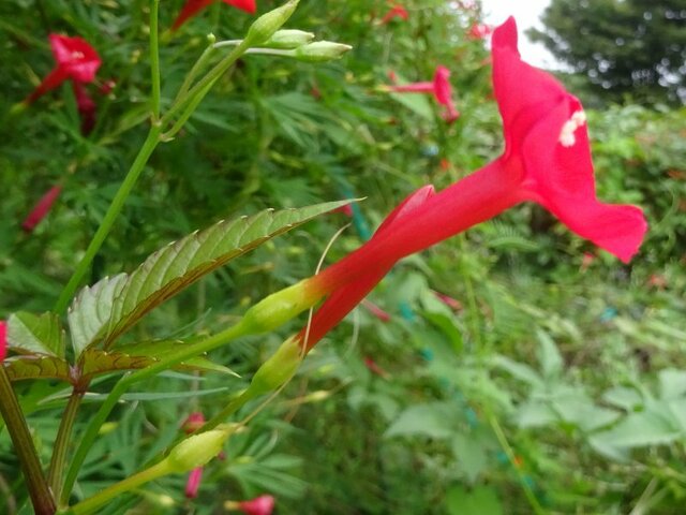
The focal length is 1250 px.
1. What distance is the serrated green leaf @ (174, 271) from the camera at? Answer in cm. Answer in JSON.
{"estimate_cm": 13.0}
